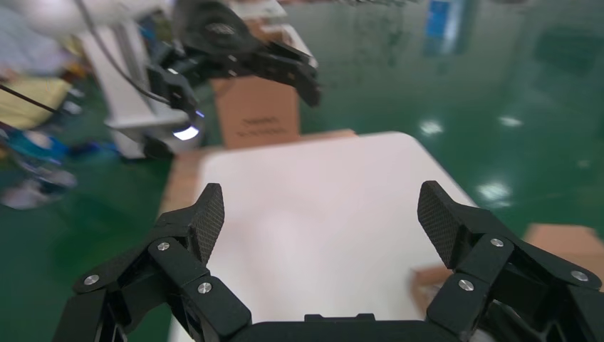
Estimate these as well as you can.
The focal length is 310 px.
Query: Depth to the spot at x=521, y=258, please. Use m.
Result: 0.10 metres
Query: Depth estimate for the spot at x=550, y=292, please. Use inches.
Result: 3 inches
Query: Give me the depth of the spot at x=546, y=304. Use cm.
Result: 9 centimetres
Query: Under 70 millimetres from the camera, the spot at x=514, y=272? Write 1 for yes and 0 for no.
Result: 0
